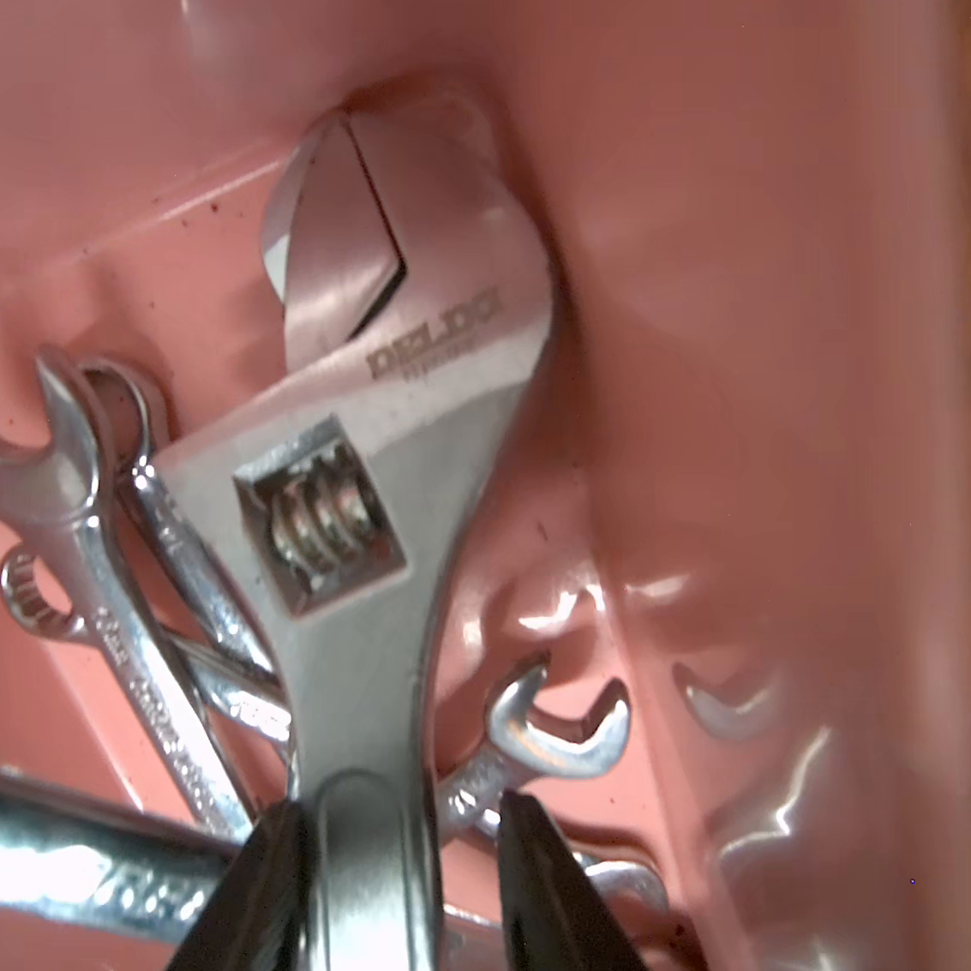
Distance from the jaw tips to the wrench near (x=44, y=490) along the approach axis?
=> 40 mm
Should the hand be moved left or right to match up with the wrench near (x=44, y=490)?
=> Left
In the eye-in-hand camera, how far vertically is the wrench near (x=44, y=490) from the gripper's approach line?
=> Up: 40 mm
